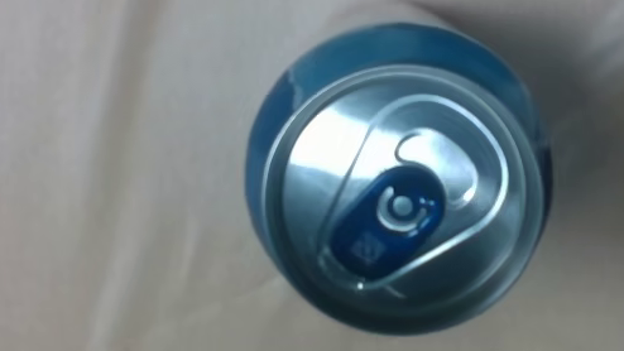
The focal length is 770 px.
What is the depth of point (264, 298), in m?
0.336
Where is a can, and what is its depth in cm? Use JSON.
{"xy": [399, 166], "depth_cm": 15.2}
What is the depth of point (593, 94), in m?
0.315
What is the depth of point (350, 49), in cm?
15.2
